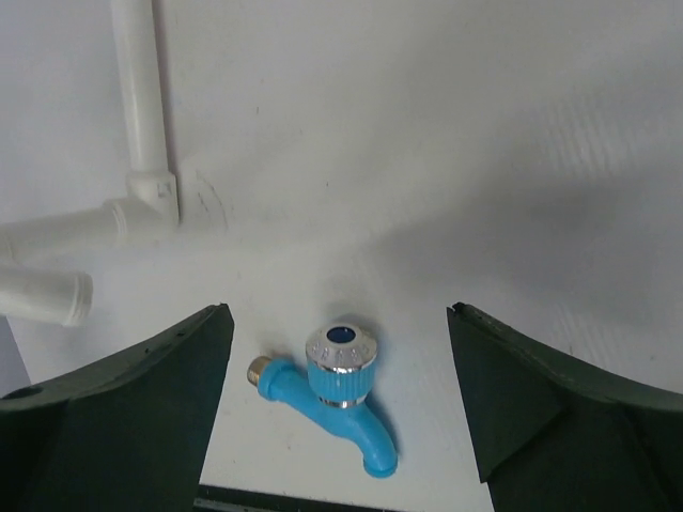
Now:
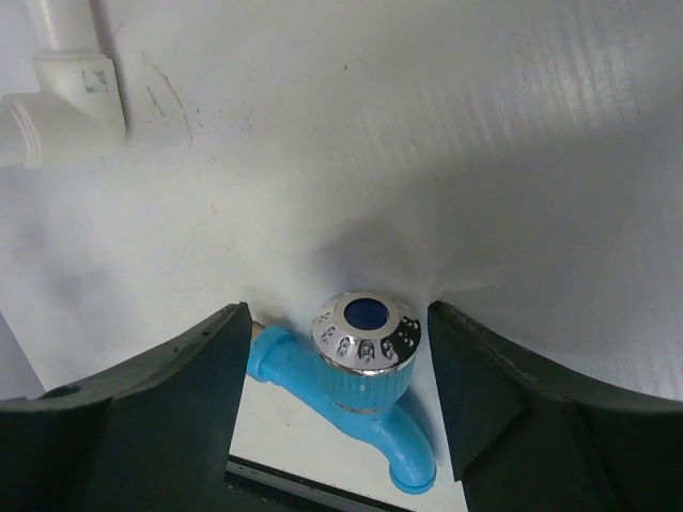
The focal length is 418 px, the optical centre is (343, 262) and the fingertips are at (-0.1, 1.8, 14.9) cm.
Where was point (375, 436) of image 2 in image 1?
[351, 431]
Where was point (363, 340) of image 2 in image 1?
[338, 349]
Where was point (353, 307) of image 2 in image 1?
[333, 331]
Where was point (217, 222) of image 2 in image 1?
[241, 285]
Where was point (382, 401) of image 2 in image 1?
[352, 395]
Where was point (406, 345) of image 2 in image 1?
[366, 353]
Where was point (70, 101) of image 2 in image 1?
[147, 202]
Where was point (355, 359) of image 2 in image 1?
[333, 361]
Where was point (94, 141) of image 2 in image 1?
[158, 228]
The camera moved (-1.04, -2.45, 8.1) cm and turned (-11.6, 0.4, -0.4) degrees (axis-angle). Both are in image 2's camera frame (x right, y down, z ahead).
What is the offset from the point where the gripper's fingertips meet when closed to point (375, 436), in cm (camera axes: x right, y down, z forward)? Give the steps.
Match in image 1: (351, 431)
Lens distortion: small
Without the rotation = (351, 431) rotated by (11.6, -0.4, 0.4) degrees = (347, 339)
Parallax in y = 339 - 436 = -97 px
Pixels from centre = 339 - 262 = 77 px
Depth = (focal length * move down - pixels from centre * move ahead) / parallax = (418 * (-2.45) - 77 * 8.1) / (-97) = (-1024.1 - 623.7) / (-97) = -1647.8 / (-97) = 17.0 cm
Right of the camera = (x - centre x) * depth / focal length = (375 - 343) * 17.0 / 418 = 1.3 cm
Down from the camera = (y - centre y) * depth / focal length = (436 - 262) * 17.0 / 418 = 7.1 cm
From the fingertips = (right, down, depth) - fingertips = (1.3, 7.1, 17.0) - (-0.1, 1.8, 14.9) = (1.4, 5.3, 2.1) cm
Between the fingers? no
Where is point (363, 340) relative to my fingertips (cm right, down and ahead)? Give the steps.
Match in image 1: (338, 349)
Lens distortion: small
Without the rotation = (338, 349) rotated by (11.6, -0.4, 0.4) degrees = (335, 263)
Parallax in y = 263 - 340 = -77 px
Pixels from centre = 263 - 262 = 1 px
Depth = (focal length * move down - pixels from centre * move ahead) / parallax = (418 * (-2.45) - 1 * 8.1) / (-77) = (-1024.1 - 8.1) / (-77) = -1032.2 / (-77) = 13.4 cm
Right of the camera = (x - centre x) * depth / focal length = (363 - 343) * 13.4 / 418 = 0.6 cm
Down from the camera = (y - centre y) * depth / focal length = (340 - 262) * 13.4 / 418 = 2.5 cm
From the fingertips = (right, down, depth) - fingertips = (0.6, 2.5, 13.4) - (-0.1, 1.8, 14.9) = (0.7, 0.7, -1.5) cm
Between the fingers? yes
